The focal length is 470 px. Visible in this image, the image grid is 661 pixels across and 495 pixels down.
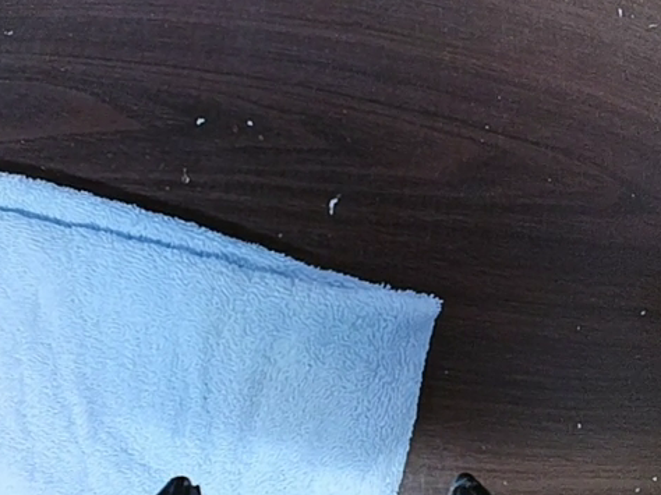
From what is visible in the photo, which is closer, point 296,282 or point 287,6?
point 296,282

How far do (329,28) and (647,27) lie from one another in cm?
18.3

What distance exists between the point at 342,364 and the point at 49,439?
126 millimetres

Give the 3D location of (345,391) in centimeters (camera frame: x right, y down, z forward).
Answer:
(0.6, 5.3, 17.0)

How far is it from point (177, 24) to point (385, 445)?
0.20 meters

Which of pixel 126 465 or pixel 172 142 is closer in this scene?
pixel 126 465

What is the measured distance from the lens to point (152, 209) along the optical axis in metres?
0.19

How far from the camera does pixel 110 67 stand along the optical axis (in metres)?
0.19

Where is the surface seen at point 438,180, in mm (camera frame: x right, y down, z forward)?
(45, -28, 191)

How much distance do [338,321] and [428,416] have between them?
0.182 feet

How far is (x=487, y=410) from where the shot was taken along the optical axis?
18.1 cm

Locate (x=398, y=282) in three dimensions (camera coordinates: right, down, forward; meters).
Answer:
(0.027, 0.014, 0.186)

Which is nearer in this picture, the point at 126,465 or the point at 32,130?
the point at 126,465

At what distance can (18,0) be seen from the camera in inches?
7.74

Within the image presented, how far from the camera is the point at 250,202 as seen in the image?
0.19 meters

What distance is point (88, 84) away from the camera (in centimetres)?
19.2

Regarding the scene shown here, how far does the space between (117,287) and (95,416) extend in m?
0.05

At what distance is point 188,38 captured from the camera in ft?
0.64

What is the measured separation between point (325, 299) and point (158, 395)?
2.91 inches

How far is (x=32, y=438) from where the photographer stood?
159mm

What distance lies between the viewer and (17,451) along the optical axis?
15.8cm
